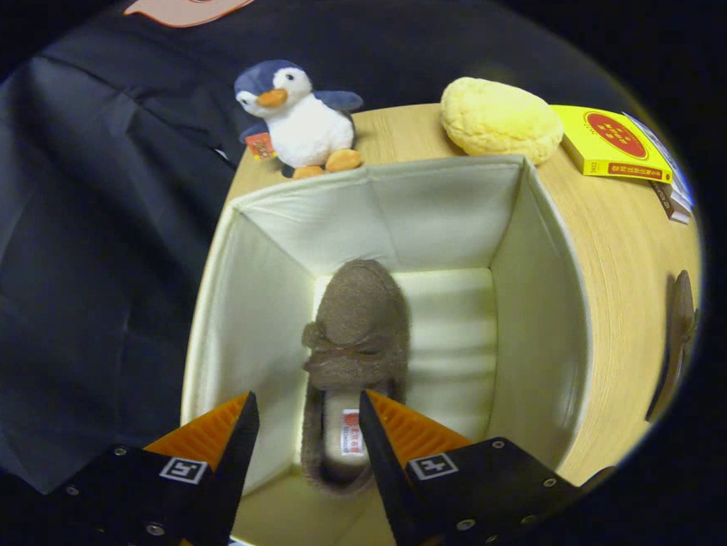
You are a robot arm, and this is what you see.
[request] Which sits in front relative to the camera, the yellow bun-shaped soft toy at (499, 119) or the plush penguin at (300, 119)?
[reply] That's the yellow bun-shaped soft toy.
[request] From this vantage point, how far off is the point at (117, 238)?
[reply] Close to 480 mm.
[request] I need to know: is the point at (384, 241) over 99 mm from the camera?
[reply] yes
[request] What's the camera depth reading for the point at (466, 388)?
[reply] The camera is 229 mm from the point at (466, 388).
